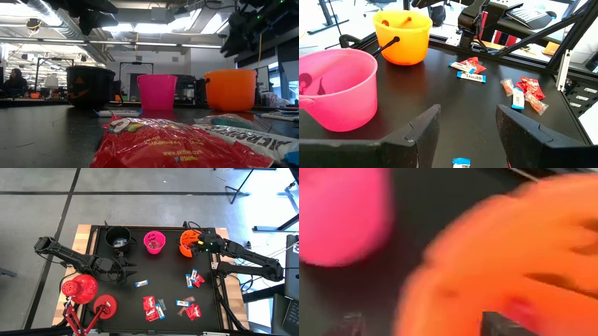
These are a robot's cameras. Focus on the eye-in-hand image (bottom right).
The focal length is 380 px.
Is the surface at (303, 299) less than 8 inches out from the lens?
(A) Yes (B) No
(B) No
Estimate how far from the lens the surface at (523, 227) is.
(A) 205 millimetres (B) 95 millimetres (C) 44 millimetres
(A) 205 millimetres
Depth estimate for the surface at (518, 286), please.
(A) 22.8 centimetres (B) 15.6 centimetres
(A) 22.8 centimetres
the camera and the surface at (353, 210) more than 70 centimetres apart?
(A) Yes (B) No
(B) No
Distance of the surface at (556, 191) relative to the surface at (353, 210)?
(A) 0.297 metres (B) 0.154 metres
(B) 0.154 metres
